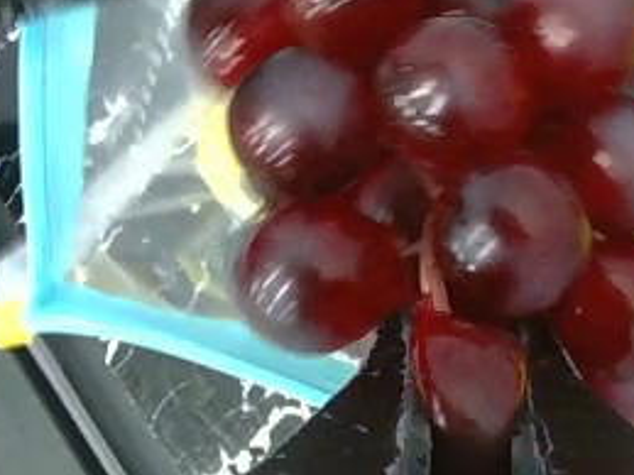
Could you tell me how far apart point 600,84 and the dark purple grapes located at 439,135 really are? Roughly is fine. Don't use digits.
two centimetres
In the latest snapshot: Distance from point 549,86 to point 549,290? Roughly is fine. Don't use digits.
three centimetres
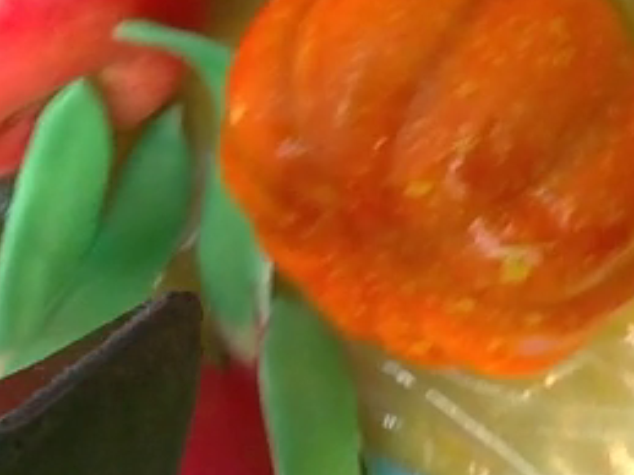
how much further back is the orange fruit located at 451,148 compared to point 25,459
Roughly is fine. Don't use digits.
four centimetres
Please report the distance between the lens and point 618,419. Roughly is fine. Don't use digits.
nineteen centimetres
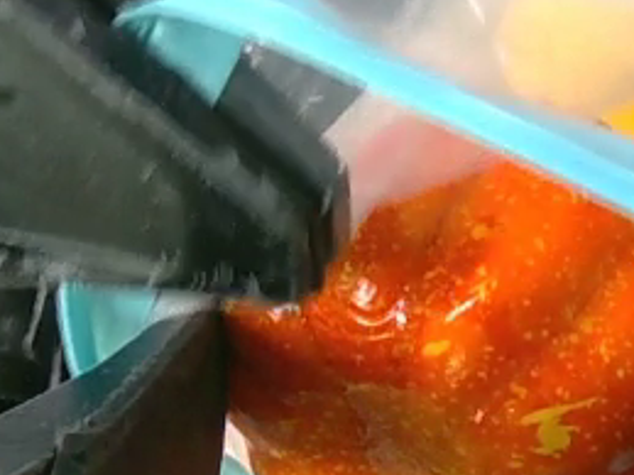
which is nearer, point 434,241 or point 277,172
point 277,172
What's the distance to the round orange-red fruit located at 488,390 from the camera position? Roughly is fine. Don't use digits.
twelve centimetres
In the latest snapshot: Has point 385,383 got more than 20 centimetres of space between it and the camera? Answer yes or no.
no
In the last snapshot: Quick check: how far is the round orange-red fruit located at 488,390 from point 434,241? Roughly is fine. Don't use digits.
two centimetres
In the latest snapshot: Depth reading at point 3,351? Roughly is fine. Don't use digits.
forty centimetres
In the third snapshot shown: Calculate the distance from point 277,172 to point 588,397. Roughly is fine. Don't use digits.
five centimetres
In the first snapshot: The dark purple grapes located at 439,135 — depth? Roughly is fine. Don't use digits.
twelve centimetres
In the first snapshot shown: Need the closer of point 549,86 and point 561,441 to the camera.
point 561,441
